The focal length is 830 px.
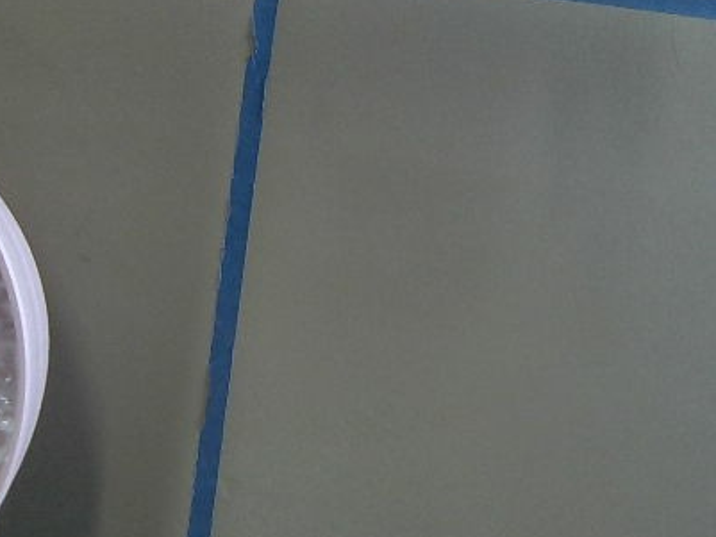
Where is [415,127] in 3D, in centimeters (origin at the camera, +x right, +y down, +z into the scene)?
(2.4, -6.0, 34.7)

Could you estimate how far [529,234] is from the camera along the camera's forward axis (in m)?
0.352

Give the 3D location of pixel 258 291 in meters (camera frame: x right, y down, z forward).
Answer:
(-0.043, 0.010, 0.354)

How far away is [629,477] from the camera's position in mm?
364

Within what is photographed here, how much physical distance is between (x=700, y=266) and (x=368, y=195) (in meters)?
0.145

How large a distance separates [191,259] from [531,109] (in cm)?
15.8

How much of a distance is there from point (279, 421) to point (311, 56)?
6.20 inches

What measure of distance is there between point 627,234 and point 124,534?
253 mm

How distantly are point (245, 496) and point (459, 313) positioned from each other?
123mm

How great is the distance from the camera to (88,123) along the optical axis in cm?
34.6

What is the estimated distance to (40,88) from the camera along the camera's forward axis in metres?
0.344

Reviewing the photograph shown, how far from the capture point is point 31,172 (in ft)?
1.142

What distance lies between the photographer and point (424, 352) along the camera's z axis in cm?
35.8

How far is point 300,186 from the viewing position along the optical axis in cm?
35.0

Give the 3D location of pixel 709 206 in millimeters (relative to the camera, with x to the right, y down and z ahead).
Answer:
(150, -27, 352)

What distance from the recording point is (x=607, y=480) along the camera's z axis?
364 millimetres

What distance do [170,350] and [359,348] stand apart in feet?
0.267

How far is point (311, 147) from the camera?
34.8 centimetres
